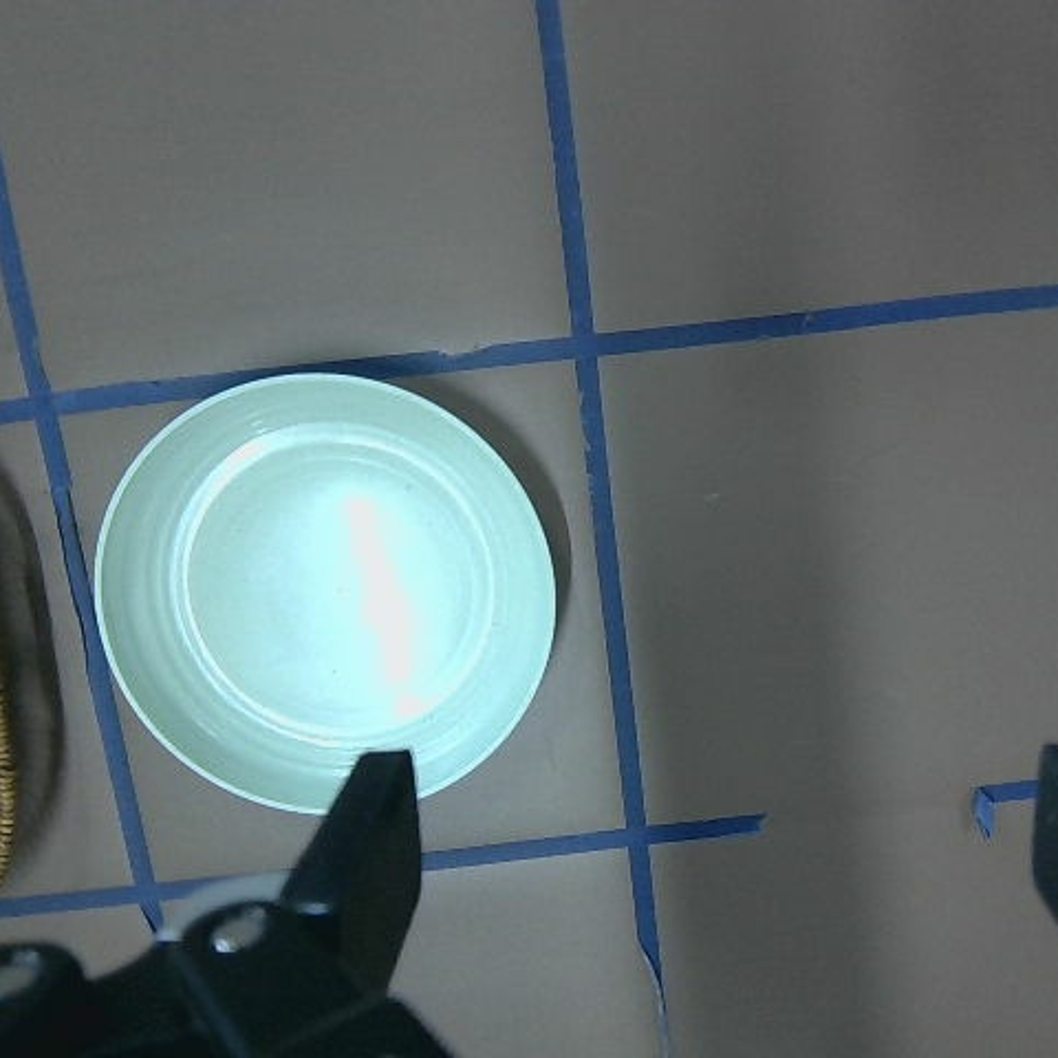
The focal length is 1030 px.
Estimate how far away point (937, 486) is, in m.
0.475
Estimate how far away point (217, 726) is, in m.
0.469
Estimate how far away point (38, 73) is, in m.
0.424
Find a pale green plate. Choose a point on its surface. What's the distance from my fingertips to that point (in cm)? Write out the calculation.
Where the fingertips would meet: pixel (724, 775), depth ≈ 15.9 cm
Pale green plate: pixel (327, 574), depth ≈ 46.5 cm
Ahead = object depth - fingertip depth = 46.5 - 15.9 = 30.6 cm
Right of the fingertips ≈ -15.7 cm
Down from the fingertips ≈ -1.6 cm
Total distance = sqrt(ahead^2 + right^2 + down^2) = sqrt(30.6^2 + (-15.7)^2 + (-1.6)^2) = 34.4 cm
